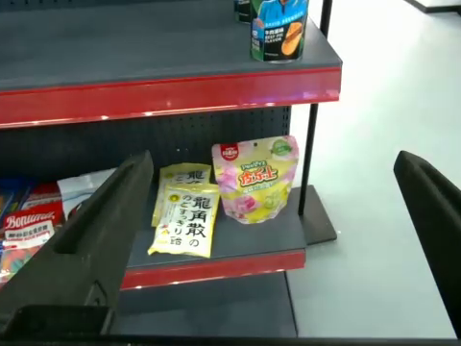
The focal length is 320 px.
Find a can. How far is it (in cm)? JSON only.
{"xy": [278, 14], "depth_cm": 33.5}
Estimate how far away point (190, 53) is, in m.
0.397
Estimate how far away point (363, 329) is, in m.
1.091
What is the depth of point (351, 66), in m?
2.210
